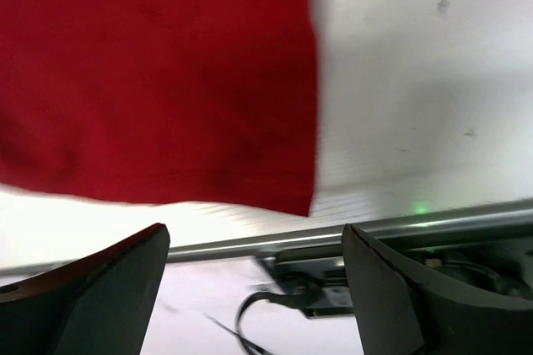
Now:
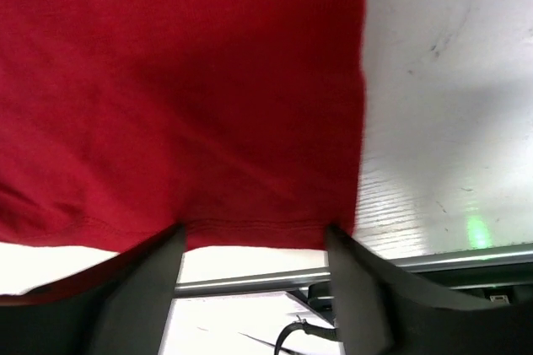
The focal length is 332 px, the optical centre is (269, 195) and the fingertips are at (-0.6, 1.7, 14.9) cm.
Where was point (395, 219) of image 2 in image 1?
[346, 180]
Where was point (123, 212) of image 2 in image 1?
[117, 156]
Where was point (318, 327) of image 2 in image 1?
[280, 296]
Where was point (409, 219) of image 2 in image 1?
[358, 180]
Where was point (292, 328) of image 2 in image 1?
[256, 297]
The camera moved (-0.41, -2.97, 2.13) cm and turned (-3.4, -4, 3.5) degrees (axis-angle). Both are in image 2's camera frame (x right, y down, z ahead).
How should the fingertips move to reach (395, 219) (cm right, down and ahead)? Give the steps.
In image 1: (346, 180)
Lens distortion: small
Without the rotation = (346, 180) rotated by (3.4, 4, -3.5) degrees = (370, 154)
Shift in y = 154 − 219 = -65 px
Pixels from centre = 154 − 195 = -41 px
Depth = (focal length × move down − pixels from centre × move ahead) ÷ shift = (332 × (-2.97) − (-41) × 2.13) ÷ (-65) = (-986.04 − (-87.33)) ÷ (-65) = -898.71 ÷ (-65) = 13.8 cm
Right of the camera = (x − centre x) × depth ÷ focal length = (395 − 269) × 13.8 ÷ 332 = 5.2 cm
Down from the camera = (y − centre y) × depth ÷ focal length = (219 − 195) × 13.8 ÷ 332 = 1.0 cm
From the fingertips = (right, down, depth) − fingertips = (5.2, 1.0, 13.8) − (-0.6, 1.7, 14.9) = (5.8, -0.7, -1.1) cm
If I closed now, would that point be between the fingertips? no
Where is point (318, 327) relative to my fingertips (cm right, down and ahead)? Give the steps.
In image 1: (280, 296)
Lens distortion: small
Without the rotation = (280, 296) rotated by (3.4, 4, -3.5) degrees = (308, 274)
Shift in y = 274 − 327 = -53 px
Pixels from centre = 274 − 195 = 79 px
Depth = (focal length × move down − pixels from centre × move ahead) ÷ shift = (332 × (-2.97) − 79 × 2.13) ÷ (-53) = (-986.04 − 168.27) ÷ (-53) = -1154.31 ÷ (-53) = 21.8 cm
Right of the camera = (x − centre x) × depth ÷ focal length = (318 − 269) × 21.8 ÷ 332 = 3.2 cm
Down from the camera = (y − centre y) × depth ÷ focal length = (327 − 195) × 21.8 ÷ 332 = 8.7 cm
From the fingertips = (right, down, depth) − fingertips = (3.2, 8.7, 21.8) − (-0.6, 1.7, 14.9) = (3.8, 7.0, 6.9) cm
If I closed now, would that point be between the fingertips? no
